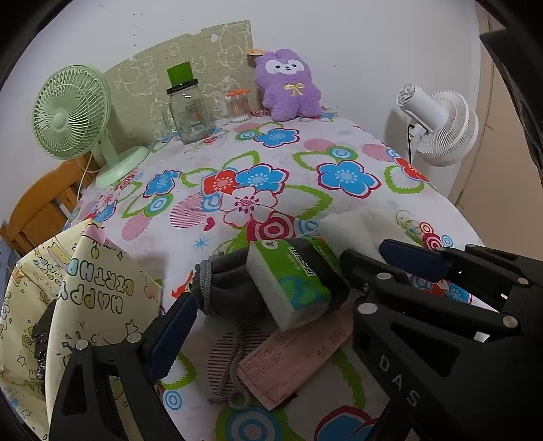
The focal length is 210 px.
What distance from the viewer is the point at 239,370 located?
0.12m

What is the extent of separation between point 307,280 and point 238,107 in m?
0.47

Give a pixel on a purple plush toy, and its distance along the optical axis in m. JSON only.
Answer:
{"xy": [288, 85], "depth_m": 0.370}

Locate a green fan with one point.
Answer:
(71, 115)

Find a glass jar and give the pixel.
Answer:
(190,109)

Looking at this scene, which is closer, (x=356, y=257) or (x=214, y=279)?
(x=356, y=257)

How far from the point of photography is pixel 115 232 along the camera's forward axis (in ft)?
0.80

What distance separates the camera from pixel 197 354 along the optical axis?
13.3 centimetres

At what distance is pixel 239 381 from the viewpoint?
0.381 feet

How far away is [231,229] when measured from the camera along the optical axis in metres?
0.21

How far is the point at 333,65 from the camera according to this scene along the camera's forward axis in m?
0.44

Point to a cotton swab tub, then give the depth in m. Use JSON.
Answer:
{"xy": [238, 107], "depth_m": 0.429}

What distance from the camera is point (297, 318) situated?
10.2cm

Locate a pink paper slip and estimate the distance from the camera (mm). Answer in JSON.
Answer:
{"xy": [299, 353], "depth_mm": 119}

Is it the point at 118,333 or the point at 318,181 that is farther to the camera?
the point at 318,181

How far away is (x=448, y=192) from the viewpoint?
3.110ft

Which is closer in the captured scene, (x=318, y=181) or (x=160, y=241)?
(x=160, y=241)

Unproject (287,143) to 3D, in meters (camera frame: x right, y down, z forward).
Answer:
(0.024, -0.158, 0.328)

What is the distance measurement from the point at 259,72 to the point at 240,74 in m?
0.09

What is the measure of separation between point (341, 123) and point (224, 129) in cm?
26.1

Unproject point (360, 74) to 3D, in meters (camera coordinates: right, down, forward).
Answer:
(0.271, -0.510, 0.461)

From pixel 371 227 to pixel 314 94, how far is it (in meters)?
0.40

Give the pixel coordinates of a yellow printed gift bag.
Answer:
(95,305)
